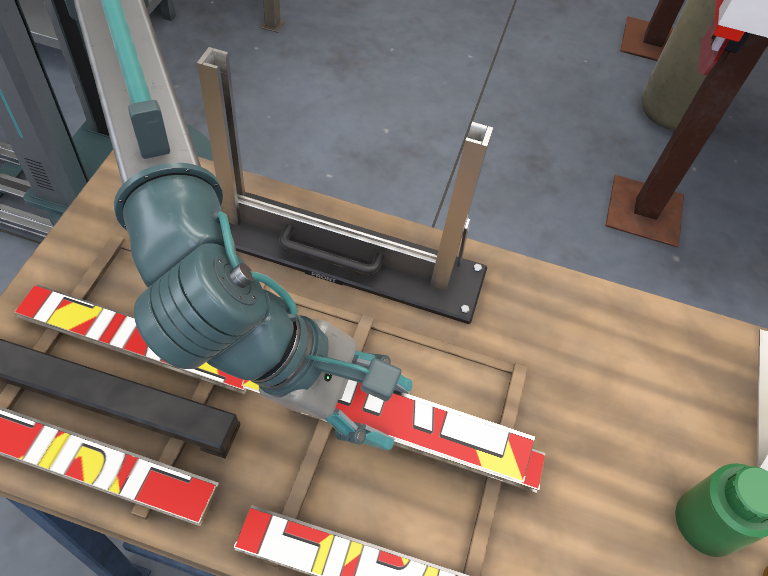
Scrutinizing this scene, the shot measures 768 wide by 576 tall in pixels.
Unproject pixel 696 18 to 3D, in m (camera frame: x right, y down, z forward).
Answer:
(0.921, -0.794, 2.066)

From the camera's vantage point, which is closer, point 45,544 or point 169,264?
point 169,264

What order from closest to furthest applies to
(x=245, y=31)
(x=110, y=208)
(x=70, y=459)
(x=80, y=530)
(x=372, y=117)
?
1. (x=70, y=459)
2. (x=110, y=208)
3. (x=80, y=530)
4. (x=372, y=117)
5. (x=245, y=31)

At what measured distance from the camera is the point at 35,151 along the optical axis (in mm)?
1513

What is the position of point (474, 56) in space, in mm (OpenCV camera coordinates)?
(322, -825, 2499)

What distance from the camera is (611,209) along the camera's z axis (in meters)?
2.132

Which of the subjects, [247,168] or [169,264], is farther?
[247,168]

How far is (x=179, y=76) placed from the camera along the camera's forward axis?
2315 mm

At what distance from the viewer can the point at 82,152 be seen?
175.8 cm

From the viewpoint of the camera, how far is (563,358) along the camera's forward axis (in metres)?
0.843

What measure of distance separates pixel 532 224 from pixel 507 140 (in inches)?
13.72

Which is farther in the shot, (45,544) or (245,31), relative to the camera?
(245,31)

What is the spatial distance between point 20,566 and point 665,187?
187.1cm

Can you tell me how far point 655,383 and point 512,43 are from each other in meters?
2.001

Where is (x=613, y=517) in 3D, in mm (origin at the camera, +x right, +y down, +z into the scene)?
(242, 242, 740)

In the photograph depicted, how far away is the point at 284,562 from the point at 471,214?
154.1 cm

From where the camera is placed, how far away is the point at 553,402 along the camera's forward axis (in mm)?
809

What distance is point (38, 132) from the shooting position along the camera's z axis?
146.1cm

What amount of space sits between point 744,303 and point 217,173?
169.3 centimetres

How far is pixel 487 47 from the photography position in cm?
253.3

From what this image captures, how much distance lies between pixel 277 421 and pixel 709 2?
1.889 m

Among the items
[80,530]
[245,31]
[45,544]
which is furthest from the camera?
[245,31]

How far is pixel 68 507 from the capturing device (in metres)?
0.700
